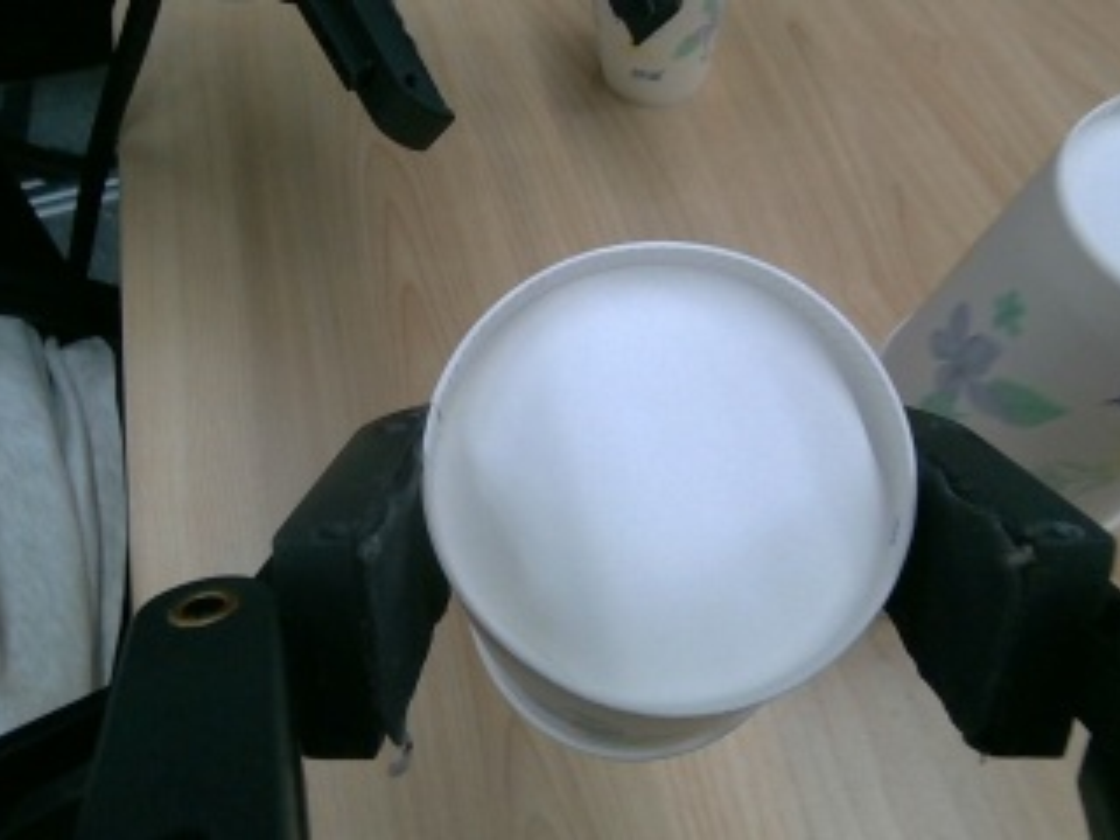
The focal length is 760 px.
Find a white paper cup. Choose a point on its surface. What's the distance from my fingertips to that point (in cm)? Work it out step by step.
Where the fingertips would meet: at (653, 463), depth ≈ 11.2 cm
White paper cup: at (670, 449), depth ≈ 9.1 cm
Ahead = object depth − fingertip depth = 9.1 − 11.2 = -2.1 cm
Right of the fingertips ≈ 0.0 cm
Down from the fingertips ≈ -0.3 cm
Straight-line distance = √(ahead² + right² + down²) = √((-2.1)² + 0.0² + (-0.3)²) = 2.1 cm
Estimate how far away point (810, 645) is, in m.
0.081
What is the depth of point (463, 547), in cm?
8.5
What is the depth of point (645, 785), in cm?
24.8
